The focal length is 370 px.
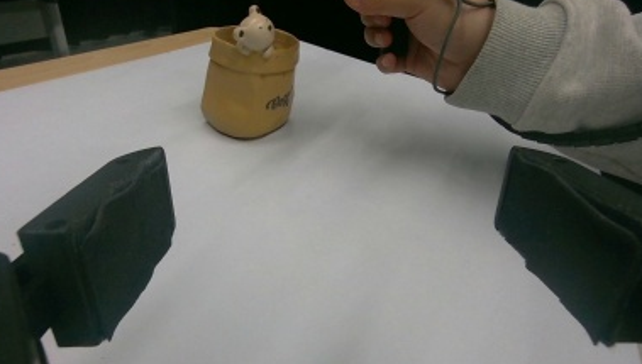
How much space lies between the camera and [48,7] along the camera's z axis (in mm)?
1428

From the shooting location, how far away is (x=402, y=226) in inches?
10.43

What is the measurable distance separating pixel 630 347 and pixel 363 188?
18.5 centimetres

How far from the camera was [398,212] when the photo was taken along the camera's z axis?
277mm

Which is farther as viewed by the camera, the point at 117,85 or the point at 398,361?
the point at 117,85

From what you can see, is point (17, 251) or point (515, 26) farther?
point (515, 26)

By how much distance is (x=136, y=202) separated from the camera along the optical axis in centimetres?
7.3

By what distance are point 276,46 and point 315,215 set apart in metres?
0.173

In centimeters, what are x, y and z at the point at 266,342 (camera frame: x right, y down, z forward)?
(-2.6, 7.8, 17.8)

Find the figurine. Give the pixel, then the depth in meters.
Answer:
[254,31], 0.264 meters

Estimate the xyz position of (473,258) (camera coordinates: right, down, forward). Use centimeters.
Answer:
(10.2, 5.1, 25.0)

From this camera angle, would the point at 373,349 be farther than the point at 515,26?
No

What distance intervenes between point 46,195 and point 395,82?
426mm

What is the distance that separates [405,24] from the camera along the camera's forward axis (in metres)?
0.306

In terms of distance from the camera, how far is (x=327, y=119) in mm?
384

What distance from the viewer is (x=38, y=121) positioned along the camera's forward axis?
0.294 metres

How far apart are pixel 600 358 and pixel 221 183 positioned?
0.827 feet

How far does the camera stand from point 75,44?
1.968m
